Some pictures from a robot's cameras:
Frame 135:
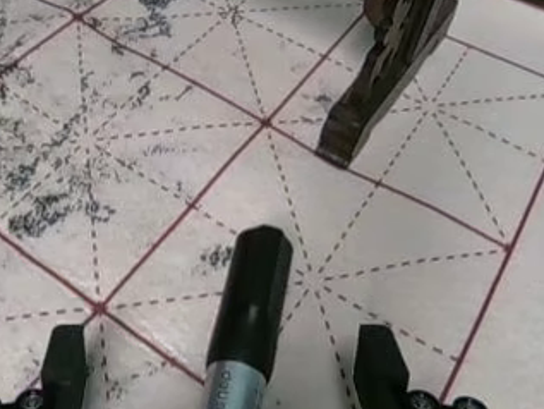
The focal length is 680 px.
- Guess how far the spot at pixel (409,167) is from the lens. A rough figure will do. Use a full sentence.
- The camera's distance to the spot at pixel (409,167) comes out to 0.26m.
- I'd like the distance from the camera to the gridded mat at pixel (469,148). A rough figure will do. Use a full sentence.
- Seen from the camera, the gridded mat at pixel (469,148) lies at a depth of 0.27m.
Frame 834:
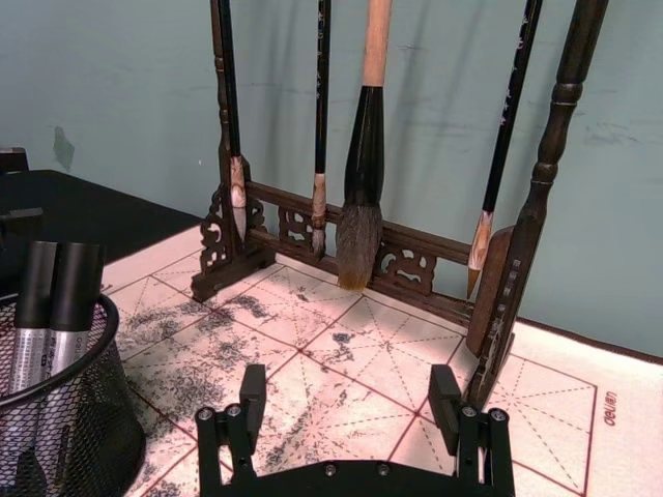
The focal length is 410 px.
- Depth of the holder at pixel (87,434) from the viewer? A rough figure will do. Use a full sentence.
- From the lens, the holder at pixel (87,434) is about 0.19m away.
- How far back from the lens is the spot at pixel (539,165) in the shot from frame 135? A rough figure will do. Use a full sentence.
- Along the camera's viewing axis, the spot at pixel (539,165) in the shot from frame 135 is 0.27m out.
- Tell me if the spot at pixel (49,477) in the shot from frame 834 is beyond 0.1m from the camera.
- Yes.
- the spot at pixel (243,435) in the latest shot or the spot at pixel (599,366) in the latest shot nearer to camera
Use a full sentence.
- Of the spot at pixel (243,435) in the latest shot and the spot at pixel (599,366) in the latest shot, the camera is closer to the spot at pixel (243,435) in the latest shot.
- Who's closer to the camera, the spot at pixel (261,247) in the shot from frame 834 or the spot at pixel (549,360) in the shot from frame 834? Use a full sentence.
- Of the spot at pixel (261,247) in the shot from frame 834 and the spot at pixel (549,360) in the shot from frame 834, the camera is closer to the spot at pixel (549,360) in the shot from frame 834.
